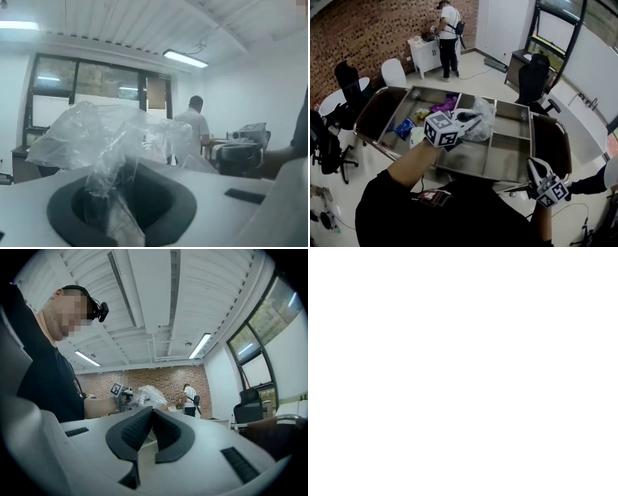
Question: Which one's further back, pixel <55, 17> or pixel <130, 89>? Reply in plain English.
Answer: Pixel <130, 89> is the more distant one.

Question: quick q: pixel <83, 76> farther from cam than pixel <139, 101>? (Y/N)
Answer: N

Question: closer to camera: pixel <126, 93> or pixel <120, 47>? Reply in plain English.
Answer: Pixel <120, 47> is nearer.

Question: Find the distance between pixel <192, 25> and the camera. Reply in plain English.
Answer: About 1.76m.

